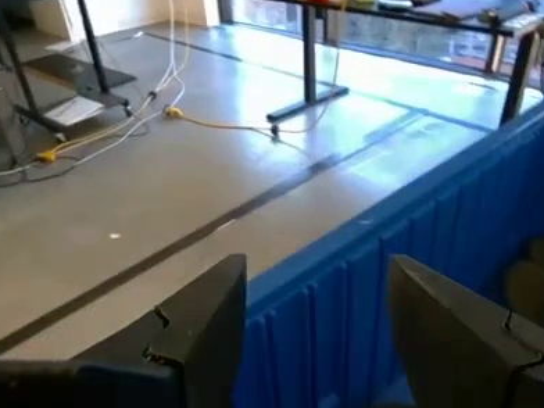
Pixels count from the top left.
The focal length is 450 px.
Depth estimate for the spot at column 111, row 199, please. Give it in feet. The estimated depth of the spot at column 111, row 199 from the camera is 7.5ft.
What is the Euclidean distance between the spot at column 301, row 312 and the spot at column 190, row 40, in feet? The real-world distance between the spot at column 301, row 312 and the spot at column 190, row 40 is approximately 16.0ft.
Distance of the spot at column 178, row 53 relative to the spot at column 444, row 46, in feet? Between the spot at column 444, row 46 and the spot at column 178, row 53, the distance is 8.0ft.
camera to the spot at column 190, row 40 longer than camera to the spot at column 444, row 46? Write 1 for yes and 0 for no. 1
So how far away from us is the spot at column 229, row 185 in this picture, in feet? In this image, the depth of the spot at column 229, row 185 is roughly 7.7ft.
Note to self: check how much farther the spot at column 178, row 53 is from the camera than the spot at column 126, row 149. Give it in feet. The extra depth of the spot at column 178, row 53 over the spot at column 126, row 149 is 5.2ft.
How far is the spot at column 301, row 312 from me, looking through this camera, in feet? Along the camera's viewing axis, the spot at column 301, row 312 is 0.9ft out.
